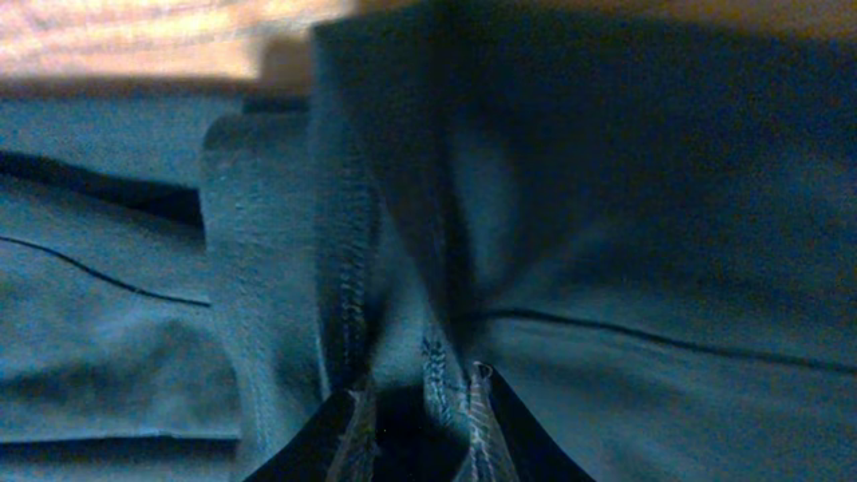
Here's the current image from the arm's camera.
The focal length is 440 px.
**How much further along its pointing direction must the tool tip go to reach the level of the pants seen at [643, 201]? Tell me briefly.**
Close to 1.8 centimetres.

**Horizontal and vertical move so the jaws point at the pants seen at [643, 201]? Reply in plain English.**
Needs 4.8 centimetres to the right and 3.9 centimetres up to point at the pants seen at [643, 201].

